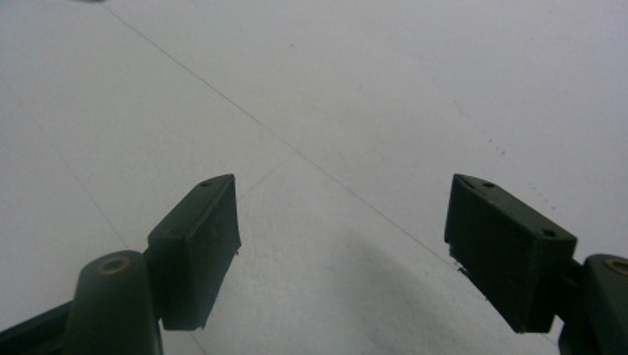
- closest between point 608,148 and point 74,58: point 608,148
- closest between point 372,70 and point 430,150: point 430,150
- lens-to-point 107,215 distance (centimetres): 16
